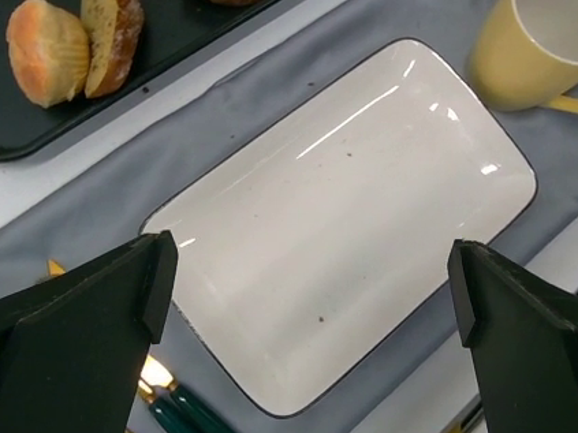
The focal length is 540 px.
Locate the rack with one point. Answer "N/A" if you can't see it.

N/A

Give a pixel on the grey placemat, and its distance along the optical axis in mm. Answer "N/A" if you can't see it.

<399, 8>, 423mm

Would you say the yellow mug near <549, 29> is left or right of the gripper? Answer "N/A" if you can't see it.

right

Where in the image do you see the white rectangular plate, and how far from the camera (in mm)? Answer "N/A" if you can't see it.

<345, 200>, 376mm

